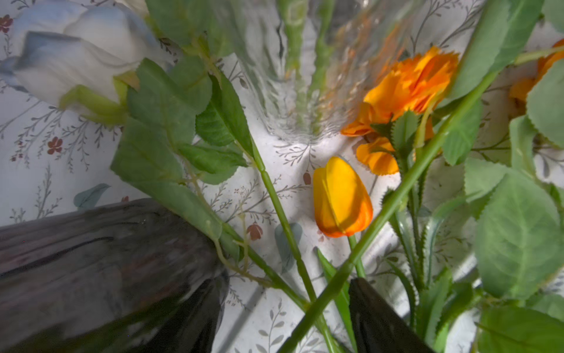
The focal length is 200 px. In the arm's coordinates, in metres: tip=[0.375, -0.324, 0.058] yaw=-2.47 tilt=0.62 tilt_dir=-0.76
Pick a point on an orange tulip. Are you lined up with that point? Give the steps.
Orange tulip: at (341, 199)
Where the gripper would land if lowered vertically: (287, 263)
Offset right in the image: about 0.033 m
Offset up in the image: about 0.040 m
Image right, in the arm's axes = (cos(yaw), sin(yaw)) = (cos(-2.47), sin(-2.47)) = (-0.783, -0.622)
Image up, in the arm's axes = (-sin(yaw), cos(yaw)) = (0.622, -0.783)
Move = offset right * image right + offset up * image up = 0.033 * (-0.783, -0.622) + 0.040 * (0.622, -0.783) = (-0.001, -0.052) m
New position = tip + move = (0.375, -0.324) + (-0.001, -0.052) = (0.374, -0.376) m
Length of the move = sqrt((-0.001)^2 + (-0.052)^2) = 0.052 m
Lined up (within 0.02 m)? 0.052 >= 0.02, so no
